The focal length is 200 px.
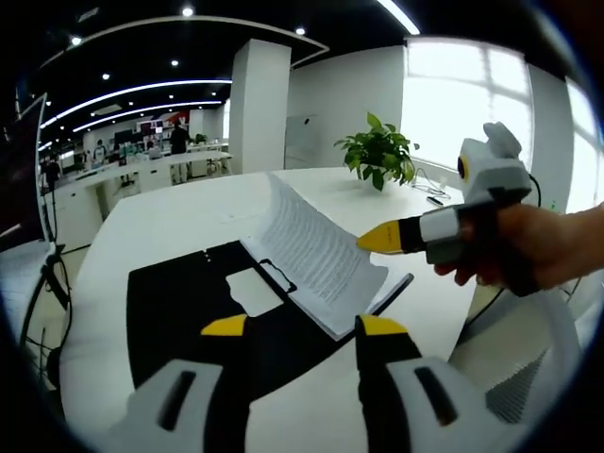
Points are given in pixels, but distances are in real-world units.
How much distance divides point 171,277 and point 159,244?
0.482 ft

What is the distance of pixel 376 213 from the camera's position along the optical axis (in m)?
0.65

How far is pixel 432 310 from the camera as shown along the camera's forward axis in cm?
26.5

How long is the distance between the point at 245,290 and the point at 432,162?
2500 mm

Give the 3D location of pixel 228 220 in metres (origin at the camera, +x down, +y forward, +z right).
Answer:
(-0.017, 0.533, -0.212)

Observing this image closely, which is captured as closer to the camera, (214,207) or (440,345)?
(440,345)

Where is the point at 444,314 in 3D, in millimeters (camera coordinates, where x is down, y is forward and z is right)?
(151, 252, 238)

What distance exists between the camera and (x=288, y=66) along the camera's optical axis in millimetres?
2375

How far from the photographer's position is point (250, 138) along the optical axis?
8.538ft

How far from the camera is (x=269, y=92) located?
243.6cm

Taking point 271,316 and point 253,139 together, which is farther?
point 253,139

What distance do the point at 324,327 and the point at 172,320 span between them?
0.725 ft

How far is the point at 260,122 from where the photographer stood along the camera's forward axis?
2579mm

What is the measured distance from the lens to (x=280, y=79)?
7.954 feet

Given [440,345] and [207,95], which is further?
[207,95]

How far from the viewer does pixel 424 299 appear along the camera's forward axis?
29.0 centimetres

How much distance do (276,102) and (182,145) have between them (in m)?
2.44
